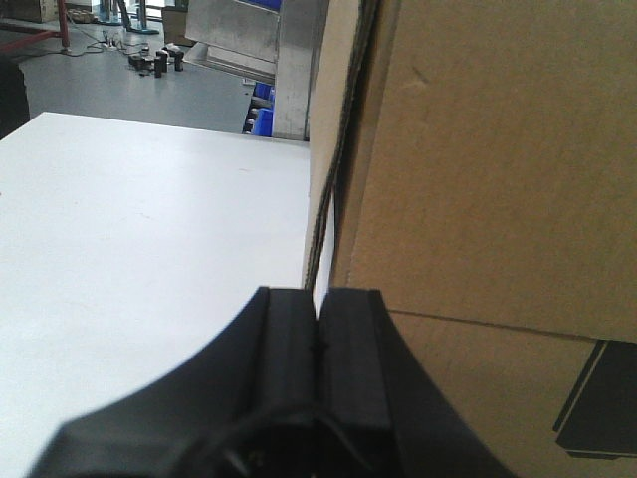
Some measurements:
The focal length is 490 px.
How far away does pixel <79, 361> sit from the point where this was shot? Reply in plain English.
The distance from the camera to pixel <79, 361> is 313 millimeters.
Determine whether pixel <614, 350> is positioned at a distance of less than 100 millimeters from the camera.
No
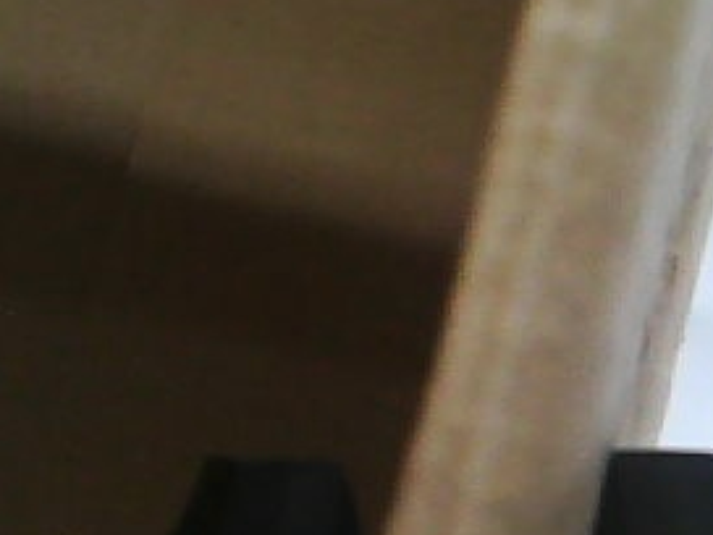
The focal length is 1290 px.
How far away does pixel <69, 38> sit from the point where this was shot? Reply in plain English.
The distance from the camera to pixel <69, 38> is 363 millimeters.
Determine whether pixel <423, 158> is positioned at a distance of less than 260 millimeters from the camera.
No
